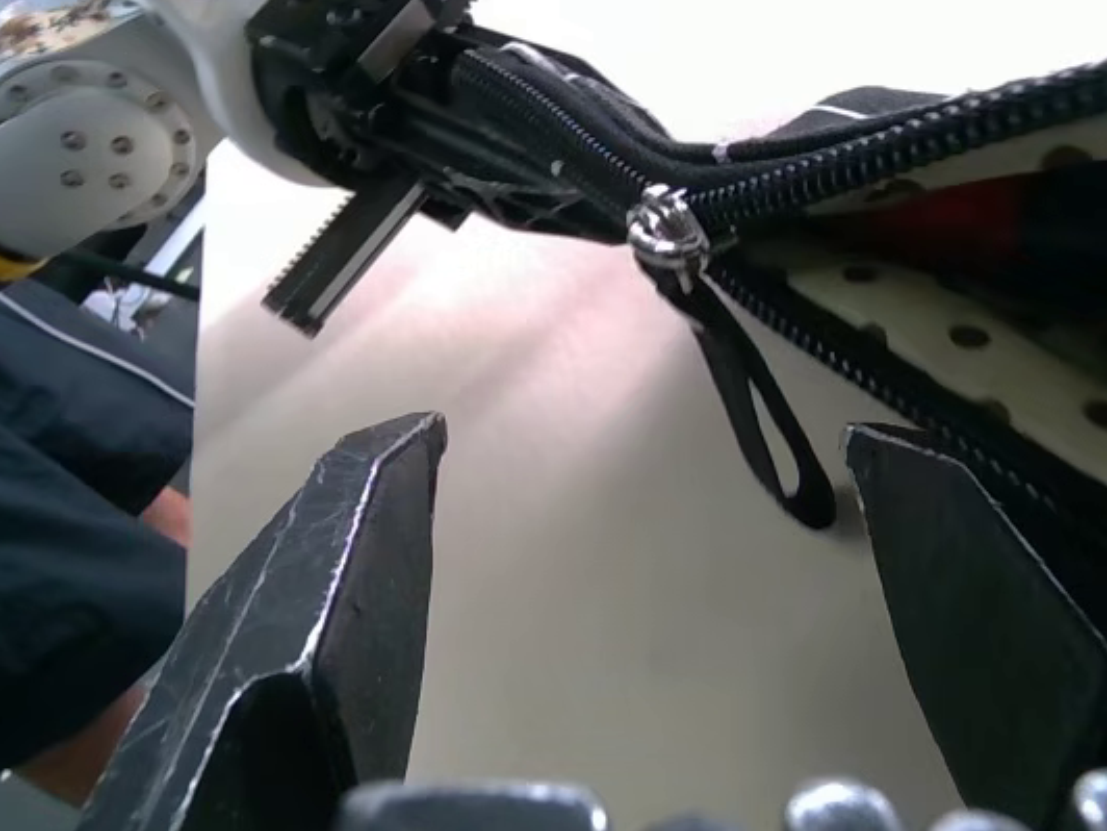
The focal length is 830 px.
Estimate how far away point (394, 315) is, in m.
0.26
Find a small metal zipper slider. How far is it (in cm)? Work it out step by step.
Pixel: (668, 238)
Edge pixels: (634, 206), (709, 260)
Span in the image = √((709 - 634)² + (260 - 206)²) = 92 px
Actual span ≈ 1.1 cm
Depth = focal length · actual span / span in the image = 830 · 1.1 / 92 = 9.9 cm
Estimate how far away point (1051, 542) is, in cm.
7.0
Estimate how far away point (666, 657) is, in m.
0.14
